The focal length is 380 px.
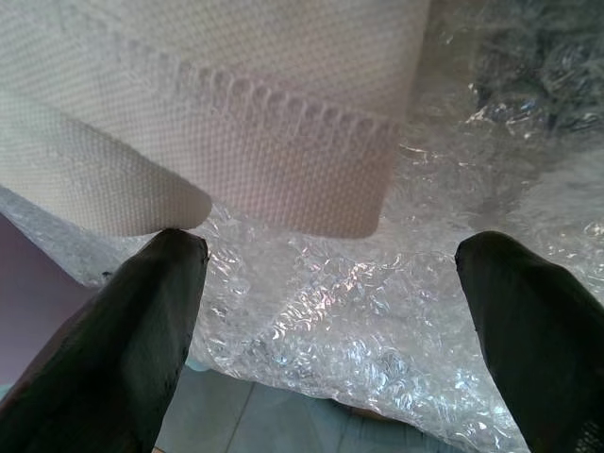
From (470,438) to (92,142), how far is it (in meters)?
0.173

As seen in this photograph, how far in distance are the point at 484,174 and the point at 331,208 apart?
0.162ft

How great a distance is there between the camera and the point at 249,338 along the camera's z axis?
192 millimetres

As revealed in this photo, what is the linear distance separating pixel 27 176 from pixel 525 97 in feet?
0.339

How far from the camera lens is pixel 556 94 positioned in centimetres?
7.8

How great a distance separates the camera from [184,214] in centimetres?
9.0

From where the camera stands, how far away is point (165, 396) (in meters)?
0.074

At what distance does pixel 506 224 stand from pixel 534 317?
35mm

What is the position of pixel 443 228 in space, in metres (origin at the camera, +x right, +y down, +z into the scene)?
(0.040, 0.002, 0.108)

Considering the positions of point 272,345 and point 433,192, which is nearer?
point 433,192

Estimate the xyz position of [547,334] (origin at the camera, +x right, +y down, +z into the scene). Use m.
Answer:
(0.042, 0.020, 0.065)

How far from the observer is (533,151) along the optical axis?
3.28 inches

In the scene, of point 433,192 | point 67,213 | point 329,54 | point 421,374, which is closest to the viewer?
point 329,54

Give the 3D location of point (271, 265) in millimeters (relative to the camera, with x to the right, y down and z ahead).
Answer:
(-12, 18, 149)

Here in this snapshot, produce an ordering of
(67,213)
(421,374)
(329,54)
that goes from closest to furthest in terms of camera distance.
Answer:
(329,54)
(67,213)
(421,374)

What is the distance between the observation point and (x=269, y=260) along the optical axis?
0.483ft

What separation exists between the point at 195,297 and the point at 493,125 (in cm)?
7.7

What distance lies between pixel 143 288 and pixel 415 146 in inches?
2.65

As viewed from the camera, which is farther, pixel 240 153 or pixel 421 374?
pixel 421 374

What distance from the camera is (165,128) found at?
6.1 cm

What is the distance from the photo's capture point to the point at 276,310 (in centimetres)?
16.9

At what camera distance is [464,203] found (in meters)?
0.101

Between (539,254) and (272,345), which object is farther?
(272,345)
